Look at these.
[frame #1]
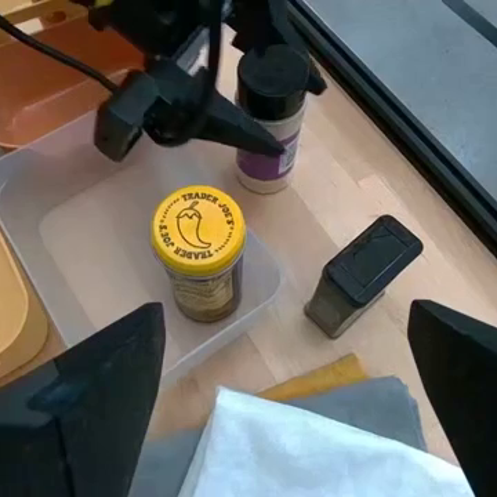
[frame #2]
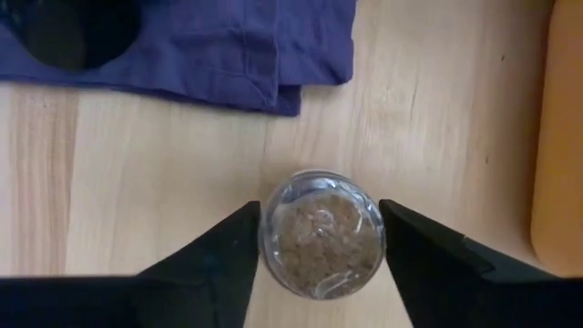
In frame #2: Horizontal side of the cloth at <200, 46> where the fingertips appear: right
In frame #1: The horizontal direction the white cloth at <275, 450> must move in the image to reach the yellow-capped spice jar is left.
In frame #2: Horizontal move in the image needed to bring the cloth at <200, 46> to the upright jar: right.
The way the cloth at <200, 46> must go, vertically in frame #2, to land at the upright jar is down.
